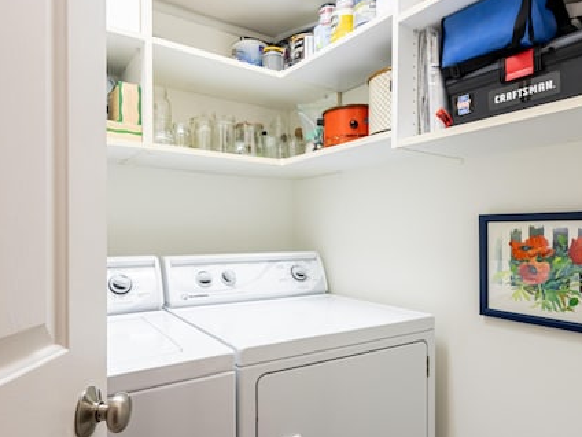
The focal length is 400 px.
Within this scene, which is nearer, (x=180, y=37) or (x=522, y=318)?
(x=522, y=318)

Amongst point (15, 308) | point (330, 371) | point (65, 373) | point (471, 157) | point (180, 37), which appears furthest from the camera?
point (180, 37)

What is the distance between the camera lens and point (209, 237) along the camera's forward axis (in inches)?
80.4

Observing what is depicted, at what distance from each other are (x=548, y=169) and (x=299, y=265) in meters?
1.11

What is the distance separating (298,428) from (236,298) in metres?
0.72

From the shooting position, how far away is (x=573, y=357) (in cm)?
117

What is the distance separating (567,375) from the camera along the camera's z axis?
1.18 m

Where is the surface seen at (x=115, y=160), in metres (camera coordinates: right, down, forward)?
(-0.72, -0.24, 1.67)

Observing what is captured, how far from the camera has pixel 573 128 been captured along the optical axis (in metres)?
1.08

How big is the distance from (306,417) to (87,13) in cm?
105

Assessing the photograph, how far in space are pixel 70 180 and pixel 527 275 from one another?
4.20ft

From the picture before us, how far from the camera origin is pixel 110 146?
4.57 feet

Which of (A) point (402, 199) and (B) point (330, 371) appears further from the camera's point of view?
(A) point (402, 199)

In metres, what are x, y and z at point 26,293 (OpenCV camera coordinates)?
(-0.34, 0.10, 0.51)

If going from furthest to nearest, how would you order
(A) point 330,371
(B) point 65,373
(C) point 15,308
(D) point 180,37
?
1. (D) point 180,37
2. (A) point 330,371
3. (B) point 65,373
4. (C) point 15,308

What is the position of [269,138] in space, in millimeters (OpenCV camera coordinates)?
(-111, -415, 2127)

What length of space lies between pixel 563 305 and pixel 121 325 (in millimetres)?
1401

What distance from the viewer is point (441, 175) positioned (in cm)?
155

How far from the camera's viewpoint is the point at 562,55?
969mm

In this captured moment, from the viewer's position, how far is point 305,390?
110 cm

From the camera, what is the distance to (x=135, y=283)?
5.07 ft

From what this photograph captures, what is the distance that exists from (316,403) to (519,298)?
0.74m

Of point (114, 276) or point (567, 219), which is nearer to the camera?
point (567, 219)
